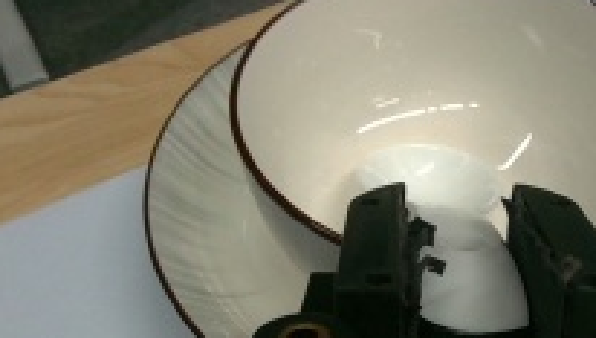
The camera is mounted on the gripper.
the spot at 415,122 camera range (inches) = 8
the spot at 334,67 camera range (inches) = 8
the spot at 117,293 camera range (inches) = 8
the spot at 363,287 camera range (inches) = 3
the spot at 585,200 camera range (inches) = 7
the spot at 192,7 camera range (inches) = 58
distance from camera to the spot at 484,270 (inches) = 4
